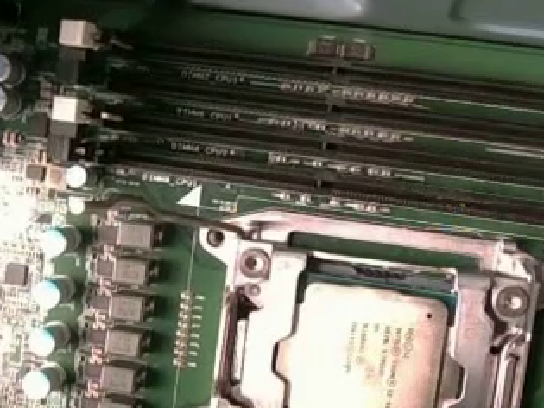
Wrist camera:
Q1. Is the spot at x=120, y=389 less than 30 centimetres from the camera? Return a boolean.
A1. true

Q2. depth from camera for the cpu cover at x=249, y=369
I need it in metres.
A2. about 0.187 metres

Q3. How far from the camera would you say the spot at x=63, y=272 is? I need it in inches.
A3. about 8.0 inches

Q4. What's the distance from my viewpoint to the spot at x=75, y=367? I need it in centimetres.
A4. about 20.3 centimetres

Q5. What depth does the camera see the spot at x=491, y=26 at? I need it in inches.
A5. about 6.8 inches

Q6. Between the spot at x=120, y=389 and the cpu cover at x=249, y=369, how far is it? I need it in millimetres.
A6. about 38 millimetres

